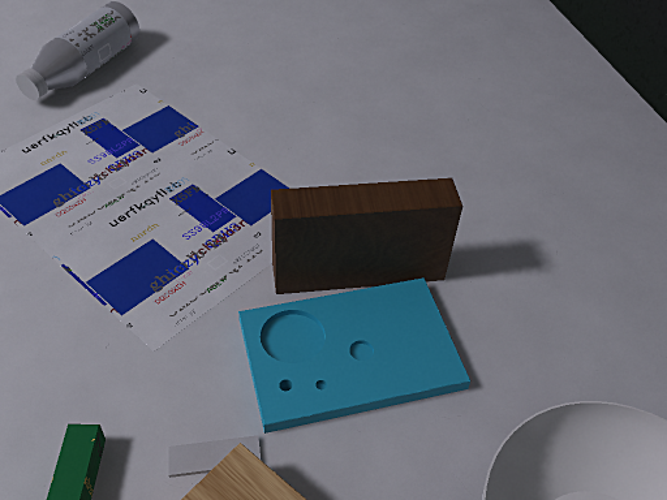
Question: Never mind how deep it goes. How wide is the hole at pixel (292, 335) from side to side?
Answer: 5.2 centimetres

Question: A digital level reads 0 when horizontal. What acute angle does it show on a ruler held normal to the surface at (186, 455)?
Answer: 90 deg

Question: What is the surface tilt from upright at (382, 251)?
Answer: 0 deg

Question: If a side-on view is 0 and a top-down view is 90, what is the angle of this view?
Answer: 48 deg

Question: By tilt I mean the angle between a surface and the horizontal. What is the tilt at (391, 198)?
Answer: 0 deg

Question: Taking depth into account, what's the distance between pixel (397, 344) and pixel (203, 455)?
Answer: 17.0 centimetres

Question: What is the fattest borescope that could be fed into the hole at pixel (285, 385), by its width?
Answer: 1.0 centimetres

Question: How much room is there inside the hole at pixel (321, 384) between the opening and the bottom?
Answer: 0.5 centimetres

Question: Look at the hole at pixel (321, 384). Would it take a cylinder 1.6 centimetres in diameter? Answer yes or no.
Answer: no

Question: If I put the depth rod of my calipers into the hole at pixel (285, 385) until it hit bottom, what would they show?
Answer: 1.1 centimetres

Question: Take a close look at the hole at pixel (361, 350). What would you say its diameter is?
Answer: 1.9 centimetres

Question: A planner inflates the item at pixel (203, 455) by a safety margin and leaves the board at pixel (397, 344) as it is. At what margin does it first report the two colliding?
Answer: 0.5 centimetres

